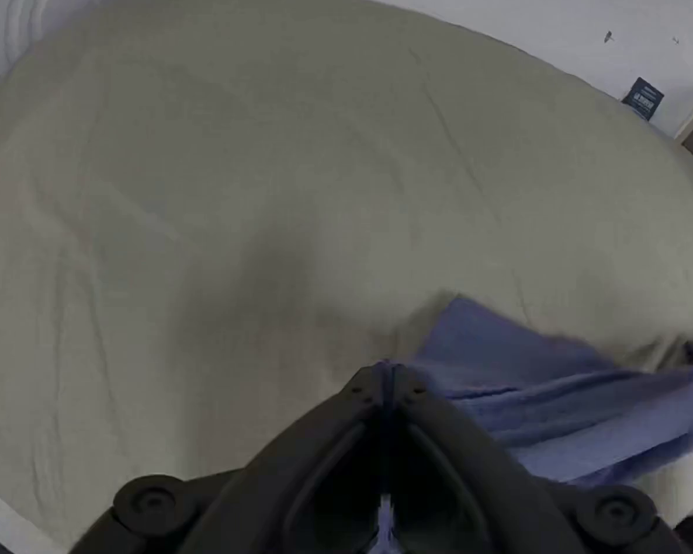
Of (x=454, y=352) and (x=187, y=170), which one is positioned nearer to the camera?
(x=454, y=352)

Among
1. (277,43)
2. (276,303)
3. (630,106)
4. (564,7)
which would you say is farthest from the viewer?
(630,106)

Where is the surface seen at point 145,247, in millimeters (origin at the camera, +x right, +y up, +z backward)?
(-166, 19, -243)

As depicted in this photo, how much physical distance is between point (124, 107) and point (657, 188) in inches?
37.88

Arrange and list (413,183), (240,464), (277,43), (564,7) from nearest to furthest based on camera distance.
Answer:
(240,464)
(413,183)
(277,43)
(564,7)

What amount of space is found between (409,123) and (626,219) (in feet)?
1.245

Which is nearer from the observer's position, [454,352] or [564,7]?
[454,352]

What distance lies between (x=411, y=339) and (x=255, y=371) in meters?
0.117

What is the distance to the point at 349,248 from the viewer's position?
0.906ft

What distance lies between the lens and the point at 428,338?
0.817 feet

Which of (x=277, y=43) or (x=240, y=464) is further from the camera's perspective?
(x=277, y=43)

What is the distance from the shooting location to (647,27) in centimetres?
54.3

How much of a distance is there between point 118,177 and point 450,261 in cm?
32.9

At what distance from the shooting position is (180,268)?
0.242 metres

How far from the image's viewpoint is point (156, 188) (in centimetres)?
27.1

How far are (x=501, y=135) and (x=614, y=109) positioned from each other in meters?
0.689

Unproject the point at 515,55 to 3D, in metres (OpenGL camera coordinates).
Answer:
(0.448, 0.596, -0.674)

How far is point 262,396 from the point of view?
0.213m

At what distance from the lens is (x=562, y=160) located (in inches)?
16.57

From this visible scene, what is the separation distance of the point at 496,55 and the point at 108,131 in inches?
32.05

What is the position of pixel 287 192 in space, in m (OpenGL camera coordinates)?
(-0.054, 0.076, -0.292)

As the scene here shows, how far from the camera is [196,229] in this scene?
260 mm

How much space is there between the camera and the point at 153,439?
0.184 m
